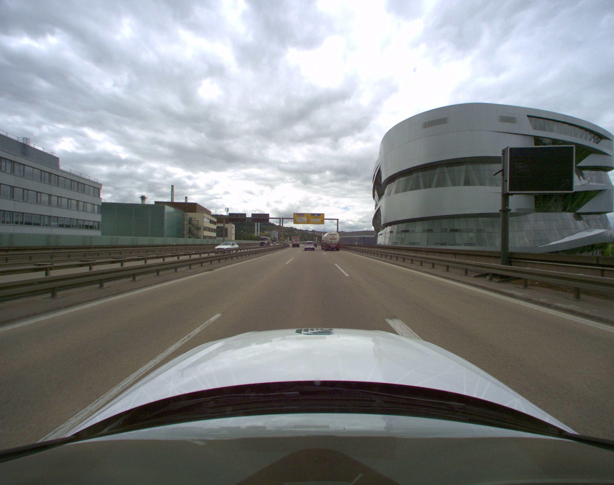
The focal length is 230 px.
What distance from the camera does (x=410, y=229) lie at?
214ft

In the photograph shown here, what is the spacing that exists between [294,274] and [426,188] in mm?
60837

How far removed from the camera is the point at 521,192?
8002 mm

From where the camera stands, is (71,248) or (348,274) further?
(71,248)

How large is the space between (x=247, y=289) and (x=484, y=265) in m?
8.29

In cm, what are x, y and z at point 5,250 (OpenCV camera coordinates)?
(-2216, 67, 1664)

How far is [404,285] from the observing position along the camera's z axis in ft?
26.3

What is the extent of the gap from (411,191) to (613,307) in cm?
6441

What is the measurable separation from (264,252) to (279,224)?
27532 mm

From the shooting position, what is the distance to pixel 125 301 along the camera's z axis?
6247 millimetres

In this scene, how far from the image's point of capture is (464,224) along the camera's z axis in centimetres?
5863

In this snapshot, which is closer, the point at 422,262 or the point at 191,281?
the point at 191,281

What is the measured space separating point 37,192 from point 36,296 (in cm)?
4956

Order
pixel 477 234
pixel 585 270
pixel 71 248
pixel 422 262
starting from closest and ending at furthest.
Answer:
pixel 585 270, pixel 422 262, pixel 71 248, pixel 477 234

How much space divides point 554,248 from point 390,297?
273 feet

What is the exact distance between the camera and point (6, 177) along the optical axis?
32750 mm

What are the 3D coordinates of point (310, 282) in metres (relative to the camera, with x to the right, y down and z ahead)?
(-0.04, 1.57, 8.73)

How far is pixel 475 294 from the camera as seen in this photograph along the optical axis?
653 centimetres

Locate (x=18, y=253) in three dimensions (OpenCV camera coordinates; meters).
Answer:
(-20.90, 0.89, 16.41)

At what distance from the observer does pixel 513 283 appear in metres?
7.57

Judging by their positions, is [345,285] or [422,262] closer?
[345,285]

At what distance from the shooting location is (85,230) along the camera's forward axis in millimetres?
47598

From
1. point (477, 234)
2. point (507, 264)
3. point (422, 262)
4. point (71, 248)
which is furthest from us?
point (477, 234)
